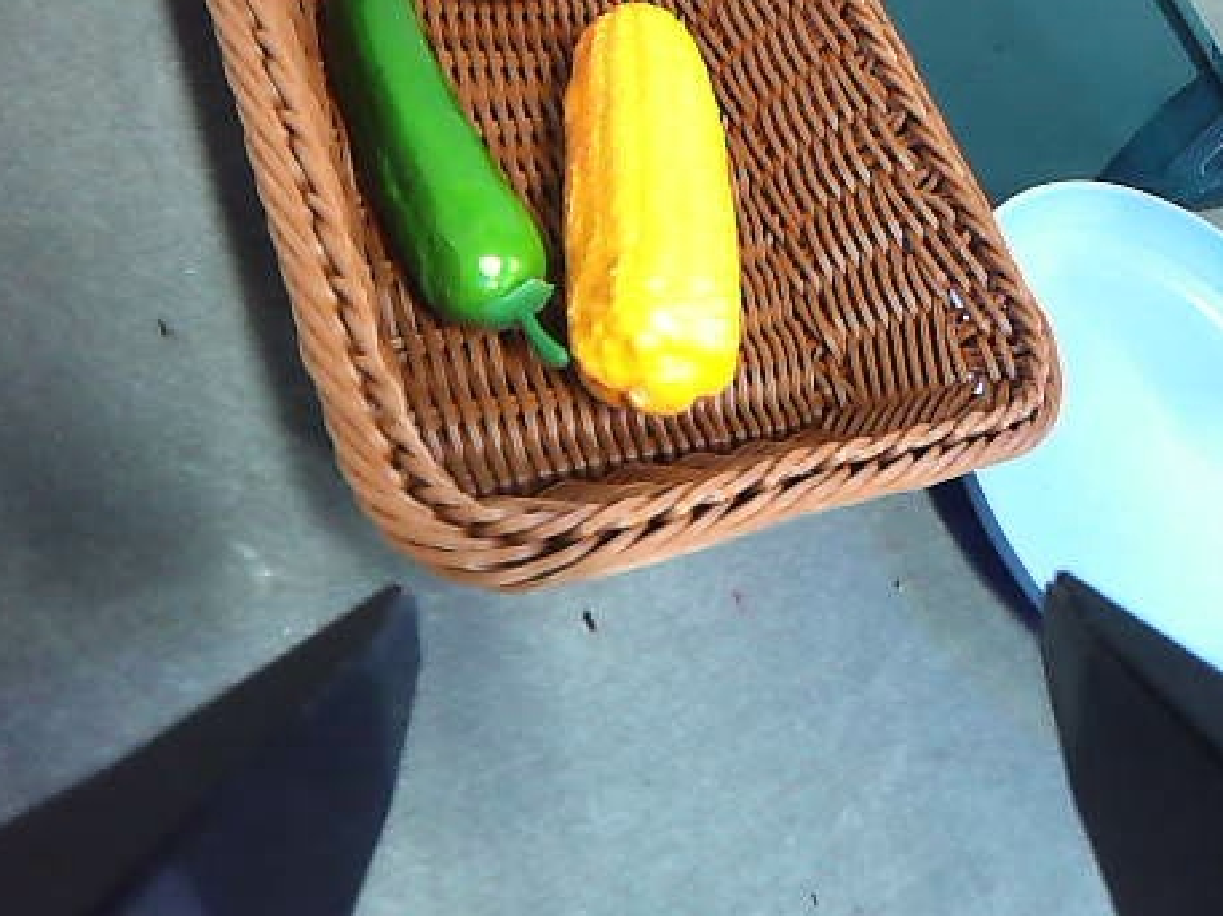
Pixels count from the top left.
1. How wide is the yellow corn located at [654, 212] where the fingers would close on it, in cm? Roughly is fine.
5 cm
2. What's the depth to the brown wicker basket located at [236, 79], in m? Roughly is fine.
0.27 m
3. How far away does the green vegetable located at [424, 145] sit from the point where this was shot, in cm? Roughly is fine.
31 cm
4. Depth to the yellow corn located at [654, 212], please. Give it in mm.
307 mm
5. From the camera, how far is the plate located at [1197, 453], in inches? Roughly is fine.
17 in
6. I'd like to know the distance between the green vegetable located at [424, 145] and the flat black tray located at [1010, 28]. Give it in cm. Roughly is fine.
30 cm
